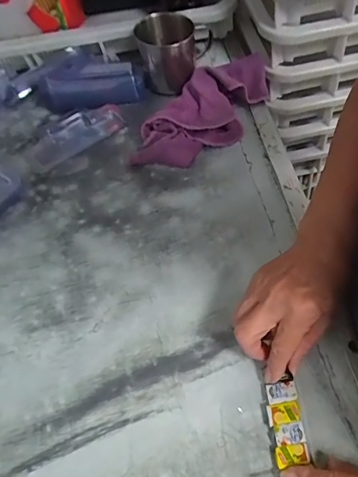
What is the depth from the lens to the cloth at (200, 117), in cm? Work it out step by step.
Edges: (257, 54), (150, 164)
True size across the view: about 20.4 cm
Apparent size = sqrt((257 - 150)^2 + (164 - 54)^2) = 153 px
Focal length: about 410 px
Depth = focal length * true size / apparent size = 410 * 20.4 / 153 = 54.7 cm
